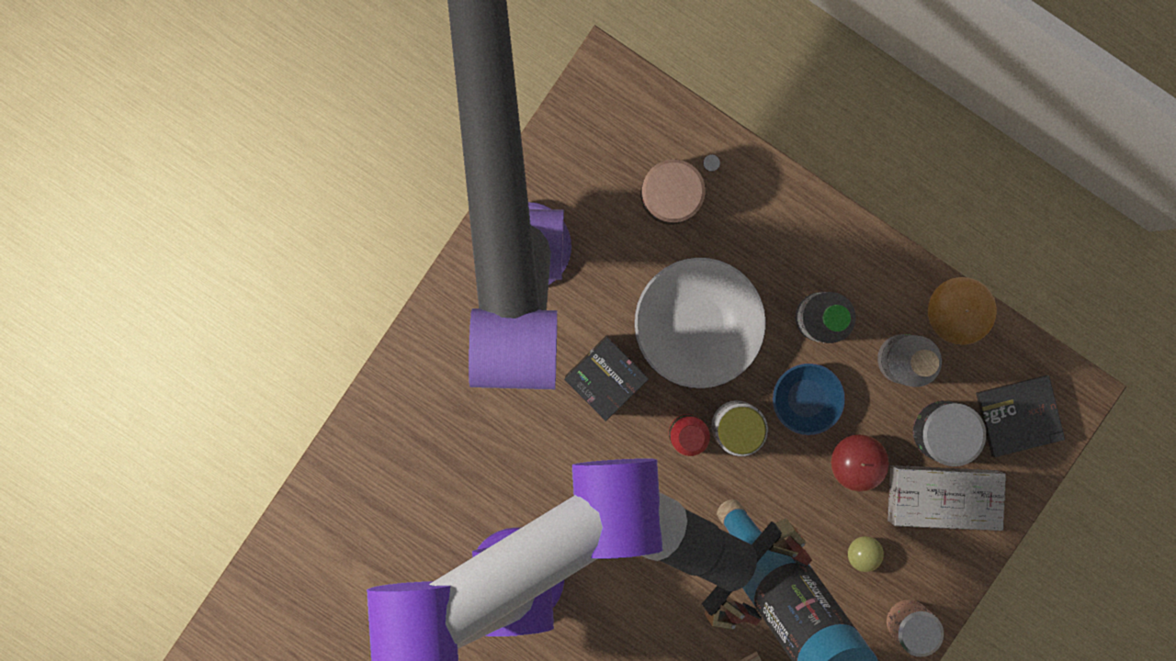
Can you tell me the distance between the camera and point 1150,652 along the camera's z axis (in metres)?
3.935

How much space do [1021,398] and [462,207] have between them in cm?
97.6

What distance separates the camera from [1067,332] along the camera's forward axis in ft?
12.896

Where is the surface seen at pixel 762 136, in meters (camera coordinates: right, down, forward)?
(0.250, -0.279, 3.928)

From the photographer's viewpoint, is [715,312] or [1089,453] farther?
[1089,453]

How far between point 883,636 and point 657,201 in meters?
0.604

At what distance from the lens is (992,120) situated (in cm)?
388.9

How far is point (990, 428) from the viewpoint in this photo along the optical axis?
3.302m

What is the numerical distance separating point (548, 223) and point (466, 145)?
1.083ft

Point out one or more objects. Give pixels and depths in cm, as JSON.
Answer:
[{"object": "box", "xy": [605, 378], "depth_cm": 313.1}, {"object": "can", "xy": [949, 432], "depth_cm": 321.8}]

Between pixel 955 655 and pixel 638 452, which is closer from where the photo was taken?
pixel 638 452

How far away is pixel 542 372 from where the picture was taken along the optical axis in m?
2.754

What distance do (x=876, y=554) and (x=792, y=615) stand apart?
0.387 metres

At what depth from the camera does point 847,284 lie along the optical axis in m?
3.326

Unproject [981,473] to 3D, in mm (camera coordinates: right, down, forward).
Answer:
(468, 170, 3253)

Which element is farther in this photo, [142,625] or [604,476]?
[142,625]

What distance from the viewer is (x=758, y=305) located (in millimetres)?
3273

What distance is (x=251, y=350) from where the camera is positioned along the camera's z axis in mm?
3931
